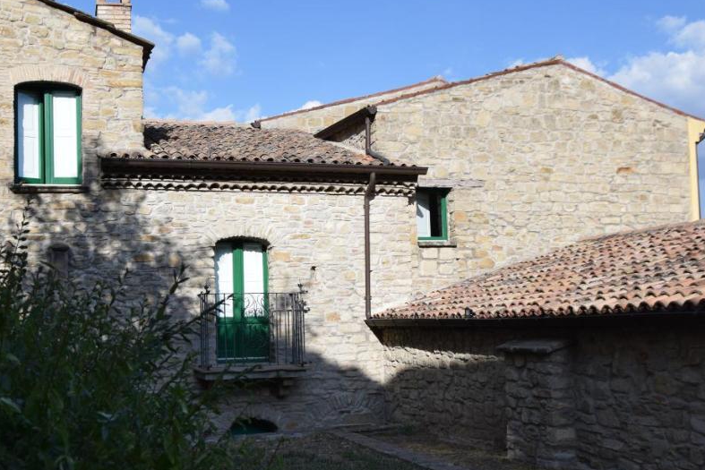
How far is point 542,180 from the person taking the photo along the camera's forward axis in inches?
608

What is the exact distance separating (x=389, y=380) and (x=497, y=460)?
13.8ft

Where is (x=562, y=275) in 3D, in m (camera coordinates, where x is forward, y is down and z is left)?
(10.98, 0.57, -2.87)

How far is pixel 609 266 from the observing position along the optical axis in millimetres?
10308

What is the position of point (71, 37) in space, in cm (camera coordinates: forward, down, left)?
(1225, -316, 449)

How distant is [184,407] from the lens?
2.94 m

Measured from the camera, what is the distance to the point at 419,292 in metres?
14.1

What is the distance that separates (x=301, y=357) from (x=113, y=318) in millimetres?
9816

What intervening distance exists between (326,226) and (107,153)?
12.7 feet

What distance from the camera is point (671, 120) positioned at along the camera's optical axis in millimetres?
16301

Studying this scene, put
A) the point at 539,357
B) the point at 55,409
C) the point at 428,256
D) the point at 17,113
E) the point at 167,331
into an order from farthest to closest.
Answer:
the point at 428,256 > the point at 17,113 > the point at 539,357 > the point at 167,331 > the point at 55,409

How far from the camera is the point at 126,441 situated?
2399 millimetres

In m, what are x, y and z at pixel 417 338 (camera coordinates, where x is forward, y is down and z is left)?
(12.59, 1.68, -1.05)

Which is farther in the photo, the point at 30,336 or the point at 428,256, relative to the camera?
the point at 428,256

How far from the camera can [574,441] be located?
890 centimetres

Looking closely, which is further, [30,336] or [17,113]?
[17,113]

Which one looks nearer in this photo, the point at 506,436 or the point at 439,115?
the point at 506,436

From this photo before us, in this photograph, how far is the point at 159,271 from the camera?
1221cm

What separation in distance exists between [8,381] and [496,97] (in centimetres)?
1384

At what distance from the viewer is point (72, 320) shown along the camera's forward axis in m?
3.04

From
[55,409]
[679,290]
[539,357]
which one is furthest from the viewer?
[539,357]

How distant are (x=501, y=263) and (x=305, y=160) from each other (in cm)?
436

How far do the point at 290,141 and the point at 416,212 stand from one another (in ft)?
9.01
